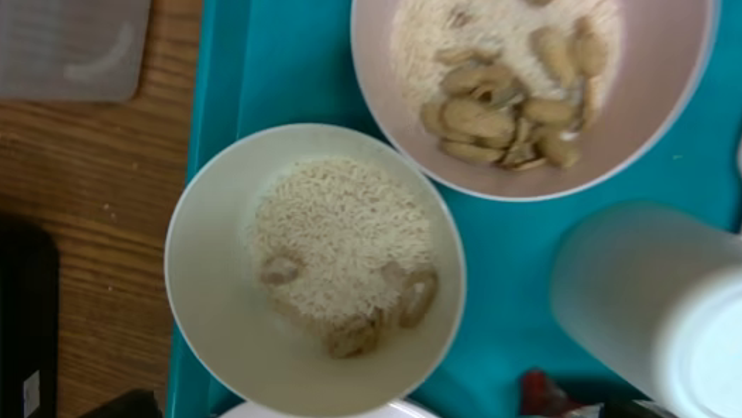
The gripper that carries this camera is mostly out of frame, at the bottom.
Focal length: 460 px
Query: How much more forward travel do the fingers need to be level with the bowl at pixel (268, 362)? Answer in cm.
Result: 9.6 centimetres
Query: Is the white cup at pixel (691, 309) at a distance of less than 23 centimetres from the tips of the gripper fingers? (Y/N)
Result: Y
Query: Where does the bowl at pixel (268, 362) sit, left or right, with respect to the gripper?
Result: left
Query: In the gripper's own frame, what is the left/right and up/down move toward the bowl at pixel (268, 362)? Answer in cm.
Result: left 5.1 centimetres; down 6.5 centimetres
